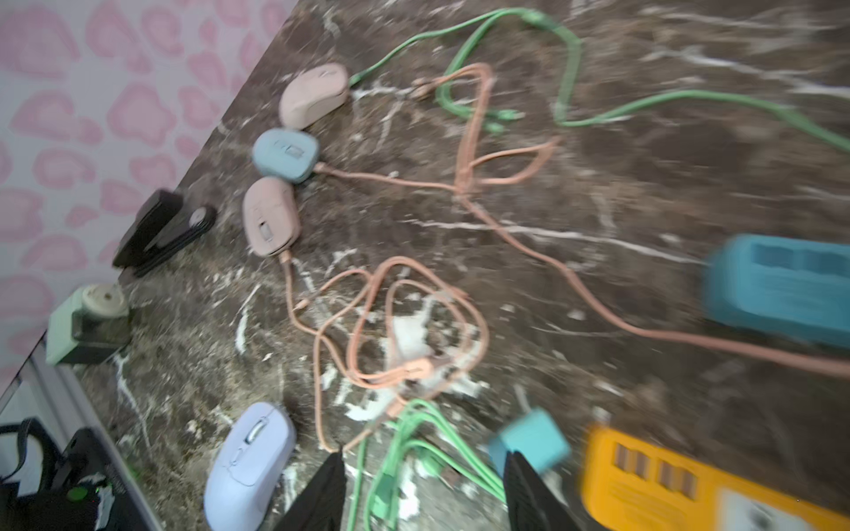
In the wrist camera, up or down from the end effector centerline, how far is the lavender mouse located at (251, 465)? down by 168 millimetres
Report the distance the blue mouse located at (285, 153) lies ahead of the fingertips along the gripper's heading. 326 millimetres
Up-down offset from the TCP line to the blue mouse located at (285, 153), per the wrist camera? up by 40 millimetres
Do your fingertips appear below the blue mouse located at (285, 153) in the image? yes
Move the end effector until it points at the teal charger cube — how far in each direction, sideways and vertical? right by 66 millimetres / down by 87 millimetres
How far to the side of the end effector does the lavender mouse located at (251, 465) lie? left by 147 millimetres
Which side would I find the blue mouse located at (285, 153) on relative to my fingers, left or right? left
